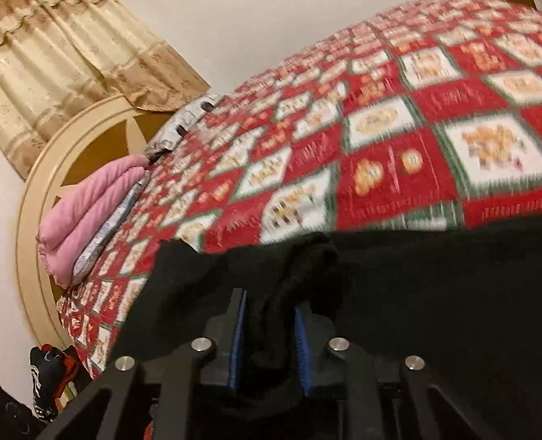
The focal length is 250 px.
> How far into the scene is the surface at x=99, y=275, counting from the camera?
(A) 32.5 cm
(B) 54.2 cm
B
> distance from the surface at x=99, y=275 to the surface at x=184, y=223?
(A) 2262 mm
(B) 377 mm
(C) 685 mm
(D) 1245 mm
B
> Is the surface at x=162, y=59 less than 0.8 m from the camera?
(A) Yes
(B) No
B
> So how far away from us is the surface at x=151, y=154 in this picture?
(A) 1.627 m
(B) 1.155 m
B
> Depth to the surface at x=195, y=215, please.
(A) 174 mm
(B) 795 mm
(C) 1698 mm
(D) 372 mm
D
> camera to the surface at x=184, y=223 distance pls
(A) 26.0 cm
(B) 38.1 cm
B
